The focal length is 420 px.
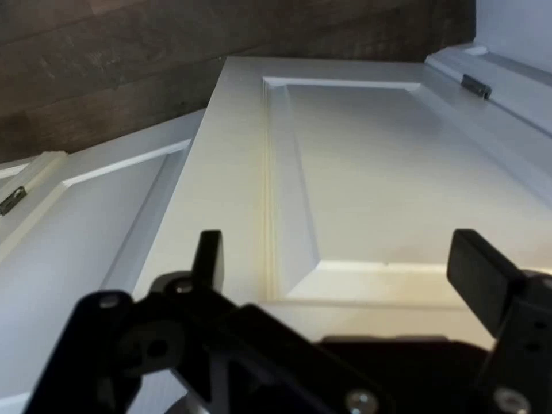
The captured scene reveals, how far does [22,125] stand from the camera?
3.451 ft

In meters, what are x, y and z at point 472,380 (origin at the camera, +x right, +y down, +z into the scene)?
(0.039, 0.035, 0.087)

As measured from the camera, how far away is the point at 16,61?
0.980 m

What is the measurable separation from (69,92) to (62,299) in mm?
723

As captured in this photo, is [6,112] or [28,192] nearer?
[28,192]

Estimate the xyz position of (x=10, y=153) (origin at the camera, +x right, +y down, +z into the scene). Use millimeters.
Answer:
(-700, -141, 1084)

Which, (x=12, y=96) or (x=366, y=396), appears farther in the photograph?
(x=12, y=96)

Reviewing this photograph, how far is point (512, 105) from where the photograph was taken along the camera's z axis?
658mm

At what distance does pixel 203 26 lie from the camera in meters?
0.962

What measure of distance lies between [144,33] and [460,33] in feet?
2.396

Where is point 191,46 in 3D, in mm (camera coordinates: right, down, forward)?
(-199, -375, 981)

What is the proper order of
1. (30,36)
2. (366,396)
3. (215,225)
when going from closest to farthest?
(366,396) < (215,225) < (30,36)

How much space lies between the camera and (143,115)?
1.054 meters

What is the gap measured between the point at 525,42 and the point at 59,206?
3.002 feet

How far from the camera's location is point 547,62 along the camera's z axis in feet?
2.460

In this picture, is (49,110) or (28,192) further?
(49,110)

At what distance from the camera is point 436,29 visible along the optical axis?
987 millimetres

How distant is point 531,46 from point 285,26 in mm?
495

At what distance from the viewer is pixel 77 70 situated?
99.5cm

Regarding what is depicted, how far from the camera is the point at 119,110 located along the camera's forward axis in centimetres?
104.5

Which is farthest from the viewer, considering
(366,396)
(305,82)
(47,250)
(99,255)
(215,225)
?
(305,82)

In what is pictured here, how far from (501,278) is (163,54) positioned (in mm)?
995

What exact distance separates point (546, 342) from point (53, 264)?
590 mm
